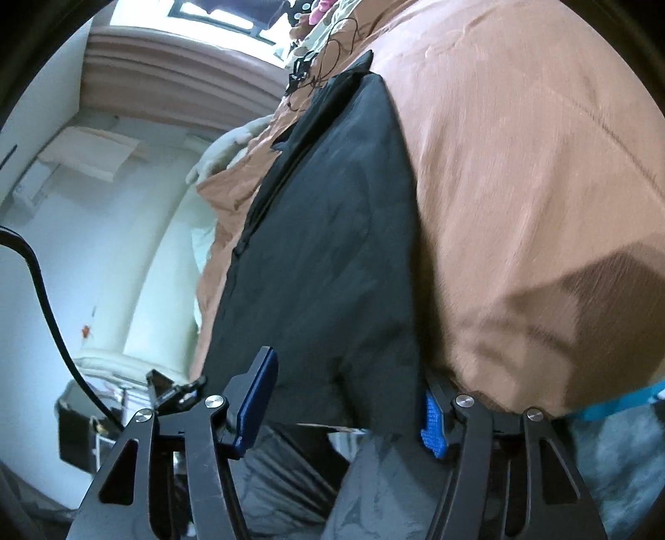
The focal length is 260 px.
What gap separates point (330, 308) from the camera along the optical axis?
0.15 metres

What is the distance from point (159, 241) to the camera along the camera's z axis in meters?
1.28

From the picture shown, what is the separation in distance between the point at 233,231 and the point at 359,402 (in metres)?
1.18

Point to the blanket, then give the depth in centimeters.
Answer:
[519, 187], 7.2 centimeters

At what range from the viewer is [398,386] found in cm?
9.7

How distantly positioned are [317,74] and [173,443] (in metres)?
0.91

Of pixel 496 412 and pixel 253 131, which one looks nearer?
pixel 496 412

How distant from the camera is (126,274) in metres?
1.12

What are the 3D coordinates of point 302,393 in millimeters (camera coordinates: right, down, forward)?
(-20, 66, 149)

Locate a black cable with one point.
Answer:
[45,299]

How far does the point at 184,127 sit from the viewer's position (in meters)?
1.48

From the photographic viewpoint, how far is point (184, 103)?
4.215 feet

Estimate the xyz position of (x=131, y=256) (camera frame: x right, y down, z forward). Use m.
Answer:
(-1.222, -0.181, 1.171)

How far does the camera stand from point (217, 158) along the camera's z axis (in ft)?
3.72

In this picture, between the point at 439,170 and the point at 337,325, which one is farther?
the point at 337,325

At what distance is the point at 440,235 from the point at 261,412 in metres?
0.10

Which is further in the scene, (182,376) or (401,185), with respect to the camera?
(182,376)

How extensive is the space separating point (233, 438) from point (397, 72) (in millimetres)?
312

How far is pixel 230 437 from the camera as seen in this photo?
64mm
